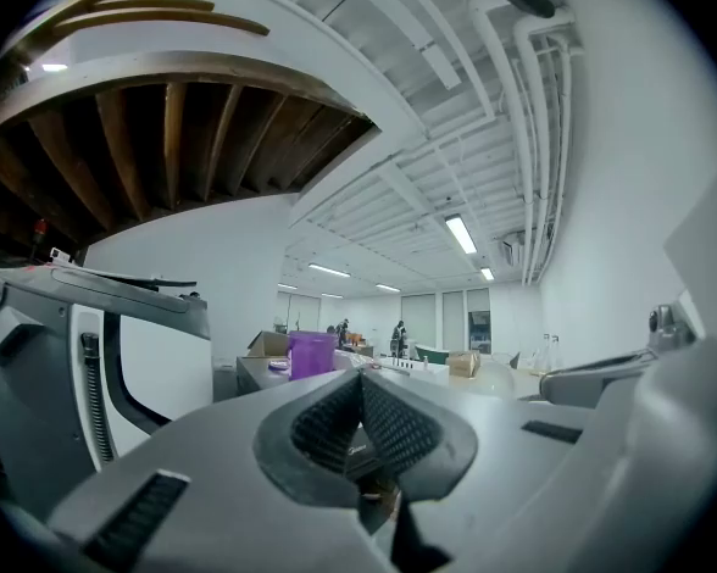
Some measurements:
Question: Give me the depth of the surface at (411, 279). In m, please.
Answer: 5.335 meters

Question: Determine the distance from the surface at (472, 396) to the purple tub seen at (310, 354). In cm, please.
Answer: 50.5 centimeters

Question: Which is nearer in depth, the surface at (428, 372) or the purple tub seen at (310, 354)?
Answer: The purple tub seen at (310, 354)

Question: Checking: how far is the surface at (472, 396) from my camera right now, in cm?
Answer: 6.8 centimeters

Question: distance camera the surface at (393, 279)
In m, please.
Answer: 5.420 meters

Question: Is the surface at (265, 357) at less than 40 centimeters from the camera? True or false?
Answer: False

